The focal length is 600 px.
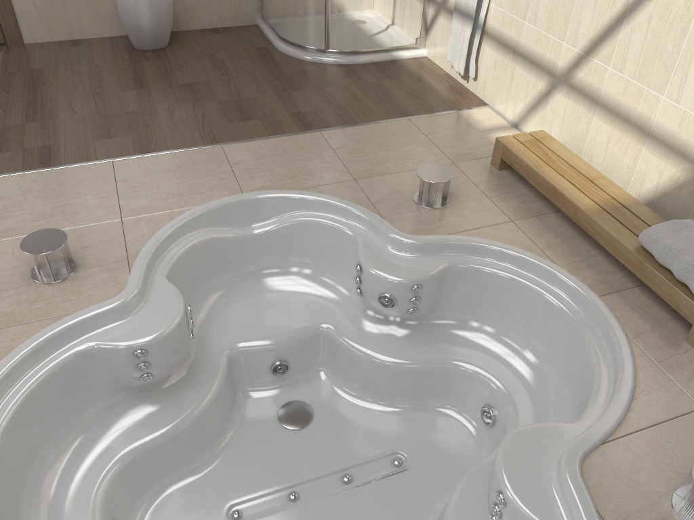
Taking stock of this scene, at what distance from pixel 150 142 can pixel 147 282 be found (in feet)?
3.30

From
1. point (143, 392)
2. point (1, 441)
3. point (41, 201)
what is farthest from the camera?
point (41, 201)

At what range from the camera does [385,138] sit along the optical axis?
301cm

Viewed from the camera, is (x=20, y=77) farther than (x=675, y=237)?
Yes

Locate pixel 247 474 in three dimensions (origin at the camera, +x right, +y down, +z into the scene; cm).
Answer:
(-37, 80, 224)

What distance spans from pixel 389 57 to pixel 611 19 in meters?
1.65

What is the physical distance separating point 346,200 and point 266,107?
1.02m

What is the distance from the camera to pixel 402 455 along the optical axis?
234 cm

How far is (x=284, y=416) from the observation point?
96.2 inches

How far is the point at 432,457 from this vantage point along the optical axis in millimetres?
2328

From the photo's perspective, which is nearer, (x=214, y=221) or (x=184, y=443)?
(x=184, y=443)

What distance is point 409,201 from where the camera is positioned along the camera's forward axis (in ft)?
8.43

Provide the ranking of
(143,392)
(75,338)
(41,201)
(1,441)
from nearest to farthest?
1. (1,441)
2. (75,338)
3. (143,392)
4. (41,201)

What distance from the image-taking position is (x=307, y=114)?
10.5 feet

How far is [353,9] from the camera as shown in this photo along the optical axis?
3604 millimetres

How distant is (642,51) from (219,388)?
2074 millimetres

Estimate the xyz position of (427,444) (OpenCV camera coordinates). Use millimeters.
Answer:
(317, 729, 2372)

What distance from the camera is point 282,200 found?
8.38 ft

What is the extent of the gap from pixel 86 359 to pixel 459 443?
1.42 meters

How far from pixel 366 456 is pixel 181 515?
2.30 ft

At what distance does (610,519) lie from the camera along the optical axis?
1480mm

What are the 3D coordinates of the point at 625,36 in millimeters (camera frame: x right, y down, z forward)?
(1104, -884, 2379)

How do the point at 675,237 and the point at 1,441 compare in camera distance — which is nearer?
the point at 1,441
